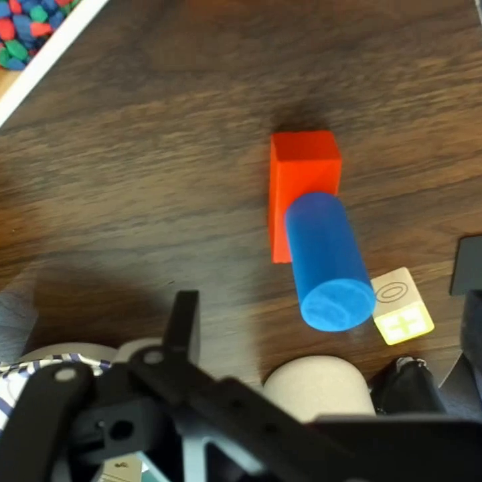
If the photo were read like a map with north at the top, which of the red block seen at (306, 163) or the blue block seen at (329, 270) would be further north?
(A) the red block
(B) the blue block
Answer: A
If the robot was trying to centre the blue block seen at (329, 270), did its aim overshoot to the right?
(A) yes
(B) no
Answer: B
